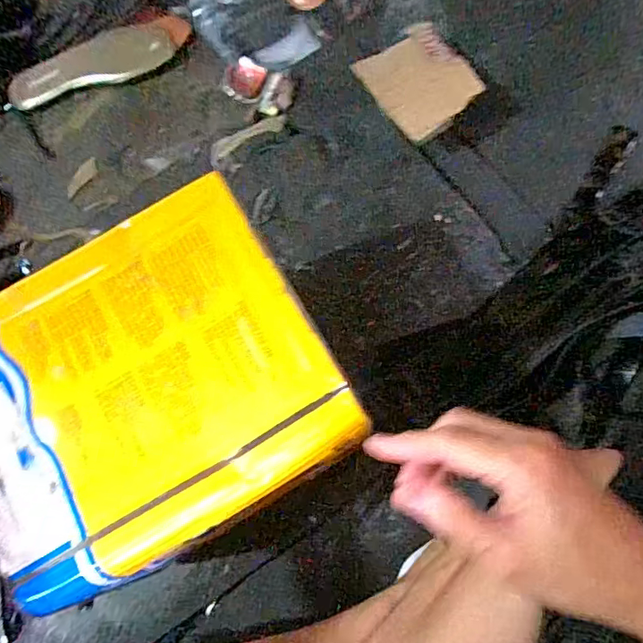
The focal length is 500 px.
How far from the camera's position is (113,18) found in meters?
0.86

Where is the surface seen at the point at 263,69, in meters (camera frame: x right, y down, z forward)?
(-0.086, -0.376, 0.778)

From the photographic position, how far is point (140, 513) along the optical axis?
0.33m

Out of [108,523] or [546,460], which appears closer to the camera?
[546,460]

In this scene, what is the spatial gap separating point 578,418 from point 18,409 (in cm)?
52.4

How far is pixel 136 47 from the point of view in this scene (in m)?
0.84

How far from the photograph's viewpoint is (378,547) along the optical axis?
1.771ft

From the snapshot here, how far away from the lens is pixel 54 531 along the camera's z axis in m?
0.34

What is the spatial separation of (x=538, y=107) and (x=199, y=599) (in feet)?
2.45

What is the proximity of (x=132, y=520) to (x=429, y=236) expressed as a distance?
1.473ft

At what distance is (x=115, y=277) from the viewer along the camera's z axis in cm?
39.4

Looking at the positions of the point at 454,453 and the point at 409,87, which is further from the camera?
the point at 409,87

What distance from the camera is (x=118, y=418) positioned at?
360mm

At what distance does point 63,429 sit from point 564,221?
22.60 inches

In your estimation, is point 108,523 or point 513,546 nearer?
point 513,546

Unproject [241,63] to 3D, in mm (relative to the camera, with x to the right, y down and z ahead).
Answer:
(-118, -382, 773)

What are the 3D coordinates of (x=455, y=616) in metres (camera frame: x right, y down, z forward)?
(0.099, 0.217, 0.355)

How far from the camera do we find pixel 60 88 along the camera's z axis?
0.84 m

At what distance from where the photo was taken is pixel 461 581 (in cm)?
35.9

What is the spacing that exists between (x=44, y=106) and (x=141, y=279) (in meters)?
0.62

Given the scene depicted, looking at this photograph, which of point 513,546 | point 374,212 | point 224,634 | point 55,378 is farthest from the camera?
point 374,212

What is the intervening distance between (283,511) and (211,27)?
2.302ft

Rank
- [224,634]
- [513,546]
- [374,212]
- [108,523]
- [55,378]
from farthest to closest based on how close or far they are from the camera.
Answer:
[374,212], [224,634], [55,378], [108,523], [513,546]
